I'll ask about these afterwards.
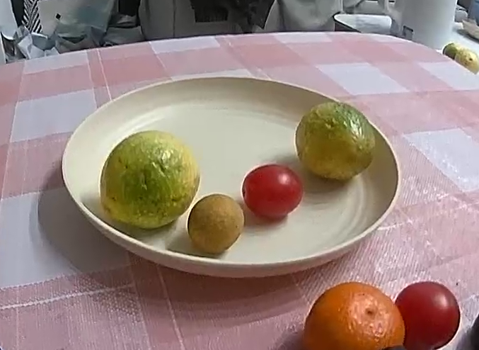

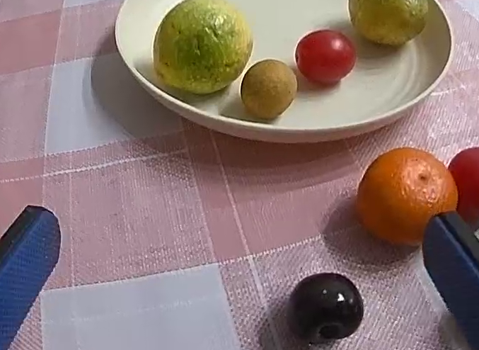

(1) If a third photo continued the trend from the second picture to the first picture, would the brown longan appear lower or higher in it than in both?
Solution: Lower
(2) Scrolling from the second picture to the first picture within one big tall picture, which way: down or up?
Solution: Up
